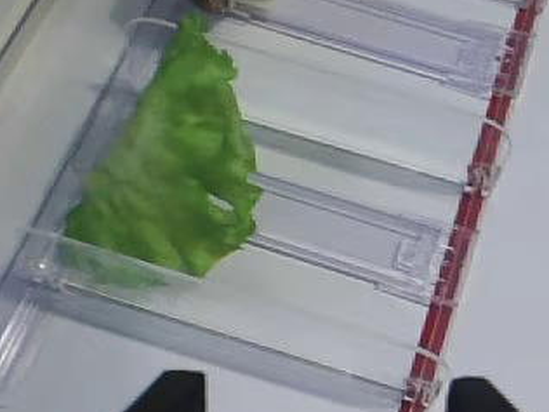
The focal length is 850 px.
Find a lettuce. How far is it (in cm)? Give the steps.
Location: (171, 199)
Edges: (129, 123), (257, 201)
Apparent span = √((257 − 129)² + (201 − 123)²) = 150 px
Physical span ≈ 6.1 cm
Distance from the camera = focal length × physical span ÷ apparent span = 850 × 6.1 ÷ 150 = 34.6 cm
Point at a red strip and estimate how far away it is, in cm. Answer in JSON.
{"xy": [438, 322], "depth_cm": 37.1}
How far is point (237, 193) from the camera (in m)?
0.318
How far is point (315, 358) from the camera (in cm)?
36.0
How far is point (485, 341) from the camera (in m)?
0.370
